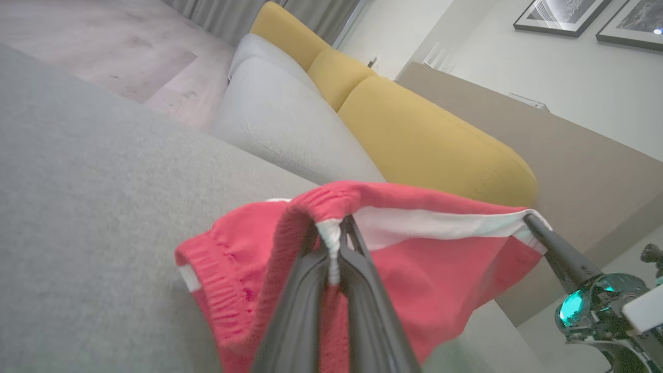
### Depth of the point at (x=521, y=73) from the viewer, in inches? Leave out the unit.
52.8

### i need the depth for the point at (x=241, y=183)
I need it in inches. Leave out the unit.
11.2

### How far are the point at (x=588, y=80) and the point at (x=241, y=183) from each other, in inches? Leave out the unit.
61.4

### From the camera's point of view, which is nearer: the point at (x=588, y=80) or the point at (x=209, y=60)?
point at (x=588, y=80)

### Depth estimate for the point at (x=383, y=67), please. I need it in inches. Leave out the unit.
78.7

### Distance of the point at (x=201, y=124) from the lens, in inches? Leave out the unit.
44.4

